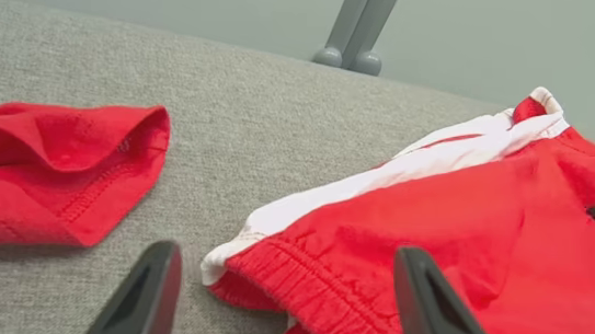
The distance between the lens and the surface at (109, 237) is 17.4 cm.
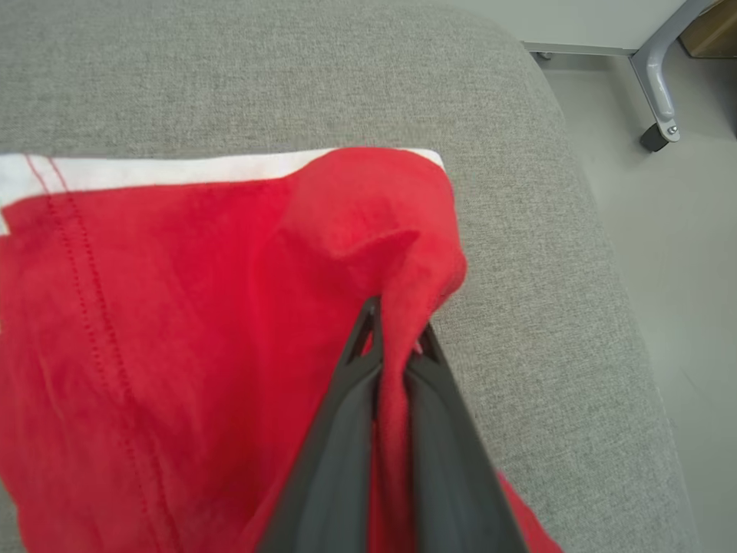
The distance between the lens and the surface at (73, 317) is 12.0 cm.
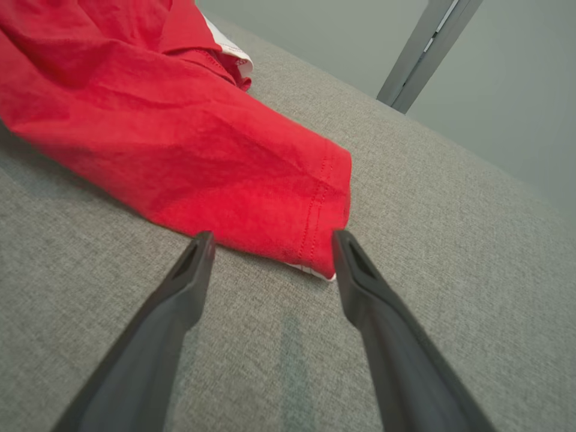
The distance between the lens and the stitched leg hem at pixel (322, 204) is 14.9 cm.
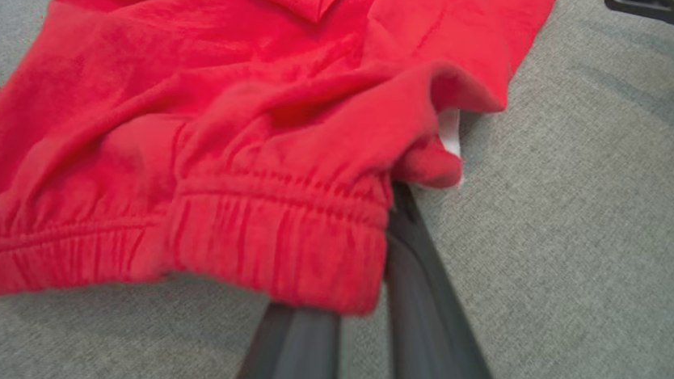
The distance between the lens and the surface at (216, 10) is 18.2 cm.
